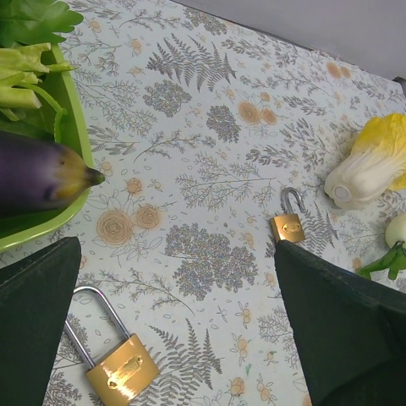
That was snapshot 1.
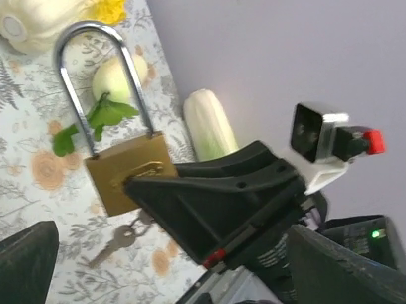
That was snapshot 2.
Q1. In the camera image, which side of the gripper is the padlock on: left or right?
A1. Left.

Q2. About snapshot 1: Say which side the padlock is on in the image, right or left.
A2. Left.

